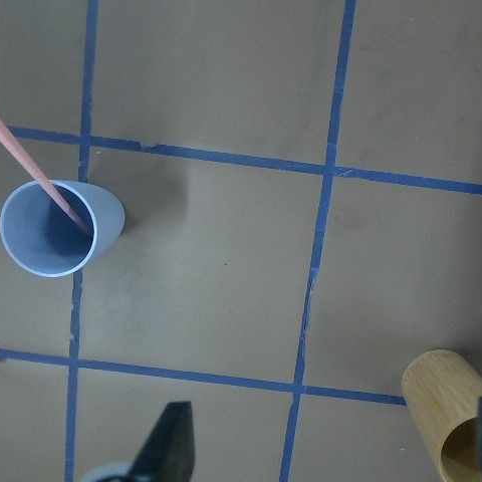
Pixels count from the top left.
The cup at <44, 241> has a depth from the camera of 41.9 centimetres.
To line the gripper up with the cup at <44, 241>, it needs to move 24.1 centimetres to the left.
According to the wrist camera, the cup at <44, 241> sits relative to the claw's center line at 3.4 centimetres up.
